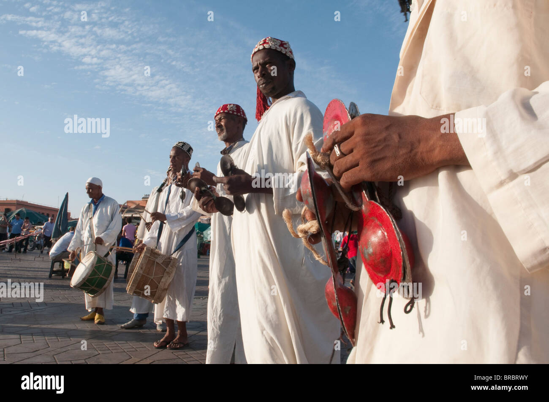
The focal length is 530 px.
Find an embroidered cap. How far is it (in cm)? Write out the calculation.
Location: (273, 46)
Opposite edges: (255, 45), (291, 47)
Size in the image = √((291 - 255)² + (47 - 45)²) = 36 px
Actual size ≈ 17.9 cm
Distance from the camera = focal length × actual size / size in the image = 530 × 17.9 / 36 = 263.5 cm
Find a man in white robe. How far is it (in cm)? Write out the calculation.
Location: (263, 226)
Opposite edges: (269, 37), (285, 362)
Size in the image = √((285 - 269)² + (362 - 37)²) = 325 px
Actual size ≈ 142.9 cm
Distance from the camera = focal length × actual size / size in the image = 530 × 142.9 / 325 = 233.0 cm
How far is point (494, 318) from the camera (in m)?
1.32
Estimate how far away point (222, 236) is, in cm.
349.7
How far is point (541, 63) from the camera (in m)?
1.40
